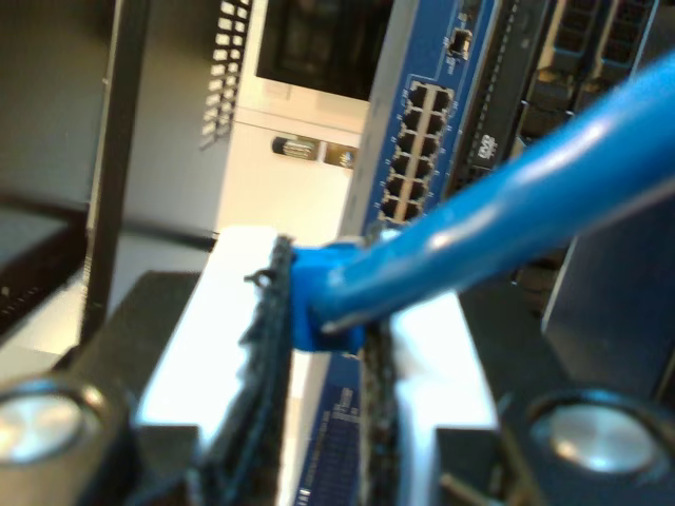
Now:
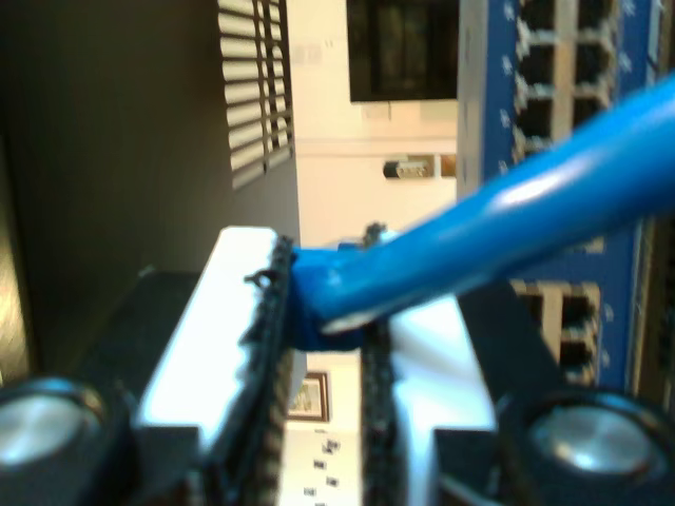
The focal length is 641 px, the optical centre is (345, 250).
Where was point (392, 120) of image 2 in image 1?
[290, 101]
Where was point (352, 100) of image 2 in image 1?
[257, 74]
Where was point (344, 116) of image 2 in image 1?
[245, 85]
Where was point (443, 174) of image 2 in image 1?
[325, 160]
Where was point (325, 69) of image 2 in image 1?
hidden
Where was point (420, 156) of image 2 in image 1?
[308, 139]
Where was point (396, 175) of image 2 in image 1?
[282, 151]
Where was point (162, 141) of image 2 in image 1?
[179, 117]
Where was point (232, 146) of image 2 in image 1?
[205, 122]
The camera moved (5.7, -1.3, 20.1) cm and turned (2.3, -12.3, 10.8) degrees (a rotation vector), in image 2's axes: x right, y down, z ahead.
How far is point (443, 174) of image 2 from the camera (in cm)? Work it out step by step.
Same point in image 1: (325, 160)
Lens distortion: small
Corrected for the turn = (325, 160) rotated by (-2.3, 12.3, -10.8) degrees = (448, 177)
Parallax in x = 448 - 443 = 5 px, too small to triangulate
Estimated depth ≈ 252.2 cm
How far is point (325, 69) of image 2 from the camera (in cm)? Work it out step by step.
Same point in image 1: hidden, so can't triangulate
Estimated depth ≈ 249.4 cm
